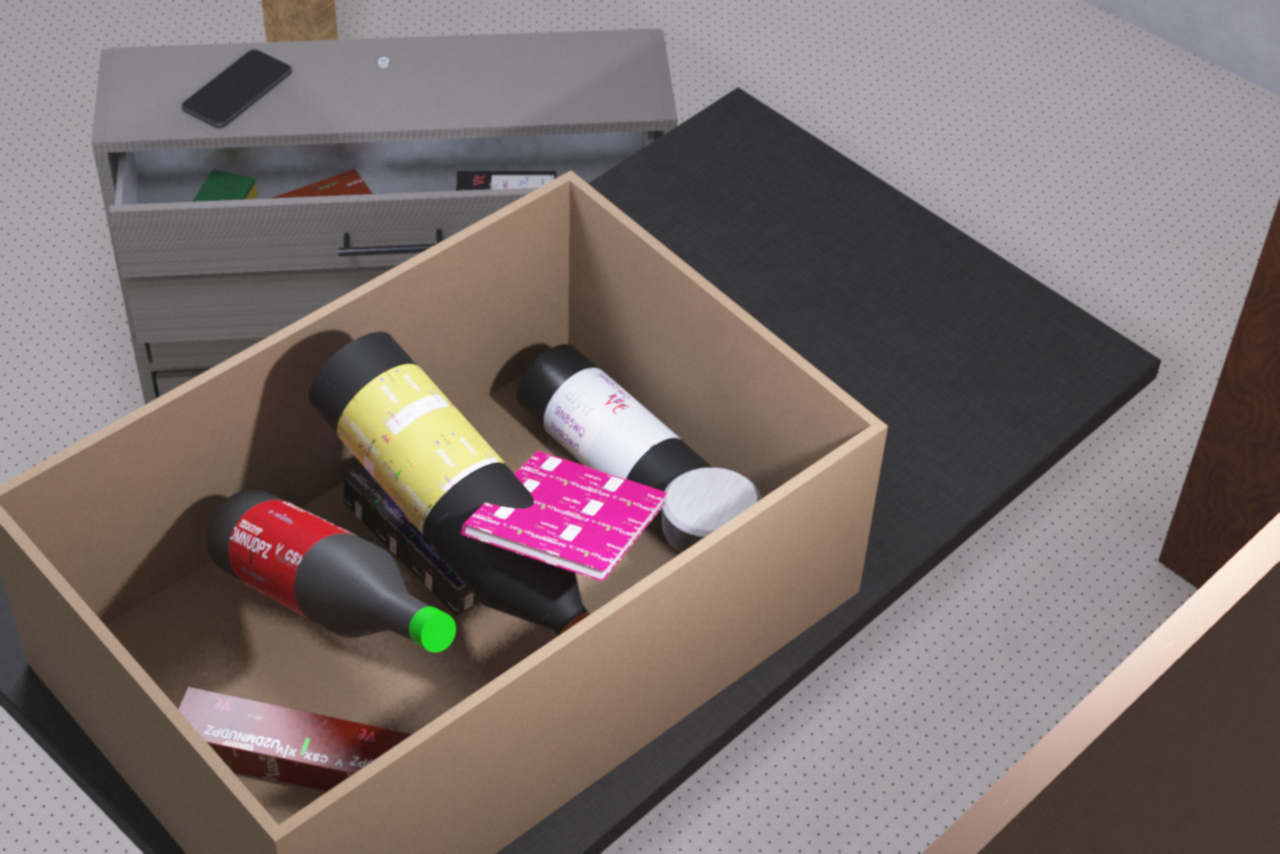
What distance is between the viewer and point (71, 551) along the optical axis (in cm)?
180.3

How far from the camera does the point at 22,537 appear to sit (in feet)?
5.503

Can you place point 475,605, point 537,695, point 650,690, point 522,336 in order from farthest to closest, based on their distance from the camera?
point 522,336
point 475,605
point 650,690
point 537,695

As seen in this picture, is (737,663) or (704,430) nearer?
(737,663)

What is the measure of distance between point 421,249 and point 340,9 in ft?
4.646

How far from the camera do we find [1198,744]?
1404 mm

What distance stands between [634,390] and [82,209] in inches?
71.68

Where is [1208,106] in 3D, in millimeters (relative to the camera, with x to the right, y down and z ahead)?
(1003, -566, 3874)

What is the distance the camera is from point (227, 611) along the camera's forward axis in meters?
1.905

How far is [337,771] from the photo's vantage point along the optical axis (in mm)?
1760

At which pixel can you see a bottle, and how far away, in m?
[439, 475], 1.743 m

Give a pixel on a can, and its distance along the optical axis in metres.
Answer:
(704,504), 1.868 metres

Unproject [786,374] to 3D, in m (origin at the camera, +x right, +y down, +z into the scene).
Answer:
(0.123, -0.044, 1.844)

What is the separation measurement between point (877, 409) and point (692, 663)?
0.405 meters

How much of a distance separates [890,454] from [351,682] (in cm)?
55.1

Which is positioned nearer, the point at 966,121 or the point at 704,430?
the point at 704,430

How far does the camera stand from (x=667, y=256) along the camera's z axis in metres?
1.905

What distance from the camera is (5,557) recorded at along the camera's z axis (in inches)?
68.13

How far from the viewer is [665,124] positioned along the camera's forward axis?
9.090 ft
